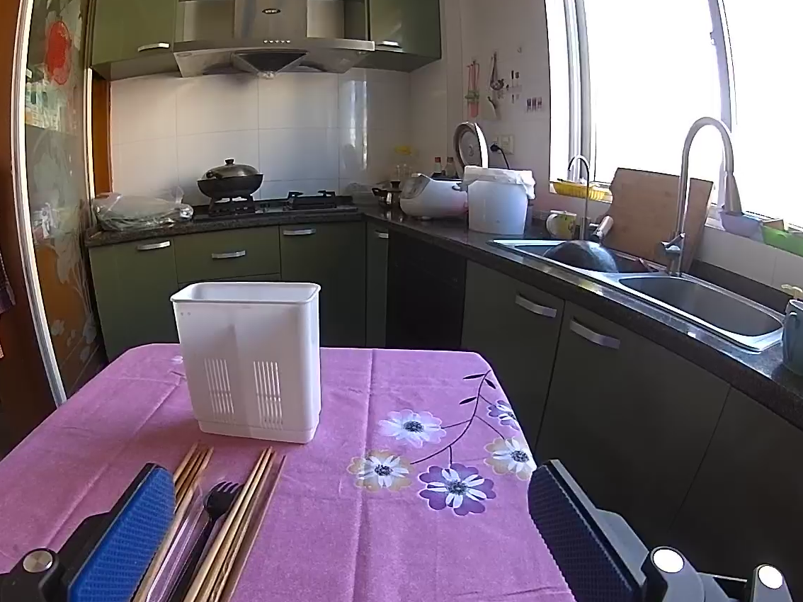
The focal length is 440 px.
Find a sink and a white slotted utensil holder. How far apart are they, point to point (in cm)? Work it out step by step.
Sink: at (697, 301), depth ≈ 80.5 cm
White slotted utensil holder: at (248, 359), depth ≈ 41.8 cm
Offset across the image ≈ 96.1 cm
Depth offset = 80.5 - 41.8 = 38.7 cm
Total distance = sqrt(offset across the image^2 + depth offset^2) = sqrt(96.1^2 + 38.7^2) = 103.6 cm
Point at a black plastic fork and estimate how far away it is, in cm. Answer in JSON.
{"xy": [215, 506], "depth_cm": 35.3}
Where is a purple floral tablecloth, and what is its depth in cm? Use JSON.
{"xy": [386, 591], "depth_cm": 28.2}
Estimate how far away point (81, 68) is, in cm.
143.7
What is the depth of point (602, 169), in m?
1.370
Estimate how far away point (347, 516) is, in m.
0.356
